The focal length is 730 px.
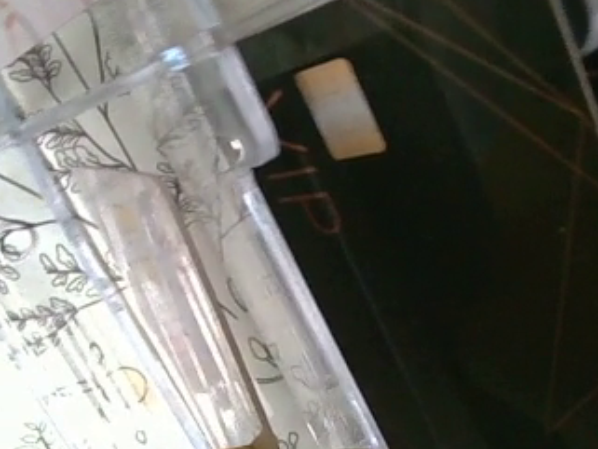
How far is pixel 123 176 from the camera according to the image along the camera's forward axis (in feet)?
0.464

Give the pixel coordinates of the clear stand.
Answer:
[159,133]

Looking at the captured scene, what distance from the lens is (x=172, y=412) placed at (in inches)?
6.11

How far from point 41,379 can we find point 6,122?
0.171 feet

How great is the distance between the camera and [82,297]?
0.146 m

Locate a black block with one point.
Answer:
(530, 284)

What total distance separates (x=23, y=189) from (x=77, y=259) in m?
0.017

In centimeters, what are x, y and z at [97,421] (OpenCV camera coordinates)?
(-4.2, 4.1, 15.2)

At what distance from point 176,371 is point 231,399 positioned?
0.043 ft

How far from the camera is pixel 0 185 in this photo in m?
0.138

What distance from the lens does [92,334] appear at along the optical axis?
148 millimetres

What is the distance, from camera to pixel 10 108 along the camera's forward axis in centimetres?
13.5

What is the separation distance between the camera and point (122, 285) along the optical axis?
14.7 centimetres

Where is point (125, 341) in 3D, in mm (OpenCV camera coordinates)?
(-36, 24, 150)

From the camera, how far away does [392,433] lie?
0.103m

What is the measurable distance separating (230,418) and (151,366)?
20 millimetres
